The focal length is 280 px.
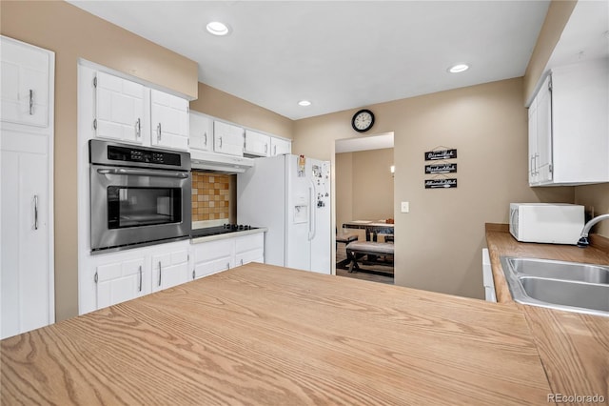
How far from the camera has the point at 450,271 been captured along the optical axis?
306 centimetres

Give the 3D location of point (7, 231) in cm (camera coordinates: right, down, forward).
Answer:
(-160, 15, 149)

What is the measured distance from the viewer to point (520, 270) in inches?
64.8

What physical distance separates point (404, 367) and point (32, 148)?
2.13m

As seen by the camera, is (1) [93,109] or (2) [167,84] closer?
(1) [93,109]

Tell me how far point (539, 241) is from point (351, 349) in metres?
2.36

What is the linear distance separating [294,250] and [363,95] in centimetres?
198

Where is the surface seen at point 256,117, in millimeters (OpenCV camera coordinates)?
(-617, -1093, 3559)

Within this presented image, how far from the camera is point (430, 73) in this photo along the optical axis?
269 centimetres

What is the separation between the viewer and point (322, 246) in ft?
12.4

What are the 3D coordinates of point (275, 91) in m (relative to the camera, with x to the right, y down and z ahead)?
(-0.33, -1.25, 3.11)

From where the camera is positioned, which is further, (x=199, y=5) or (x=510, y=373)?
(x=199, y=5)

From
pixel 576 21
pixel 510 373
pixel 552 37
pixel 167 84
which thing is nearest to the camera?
pixel 510 373

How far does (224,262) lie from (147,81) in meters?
1.73

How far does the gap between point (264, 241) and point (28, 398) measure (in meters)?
2.94

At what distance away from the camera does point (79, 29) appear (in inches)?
69.8

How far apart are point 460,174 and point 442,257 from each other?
935 mm

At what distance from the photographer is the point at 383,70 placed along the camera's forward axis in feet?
8.61

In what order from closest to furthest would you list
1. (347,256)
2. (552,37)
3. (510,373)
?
(510,373) → (552,37) → (347,256)

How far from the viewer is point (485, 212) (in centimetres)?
291

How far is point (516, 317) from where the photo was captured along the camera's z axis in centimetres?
67

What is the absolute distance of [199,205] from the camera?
3.24 metres

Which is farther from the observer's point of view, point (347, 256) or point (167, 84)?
point (347, 256)
